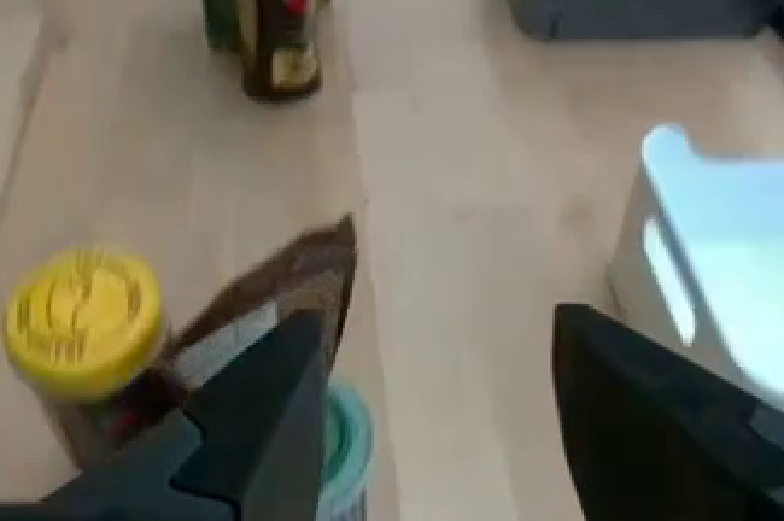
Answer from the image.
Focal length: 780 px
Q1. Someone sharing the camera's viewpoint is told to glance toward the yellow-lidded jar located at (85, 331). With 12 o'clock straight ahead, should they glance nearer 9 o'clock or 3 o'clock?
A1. 9 o'clock

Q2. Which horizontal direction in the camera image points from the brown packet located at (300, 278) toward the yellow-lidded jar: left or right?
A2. left

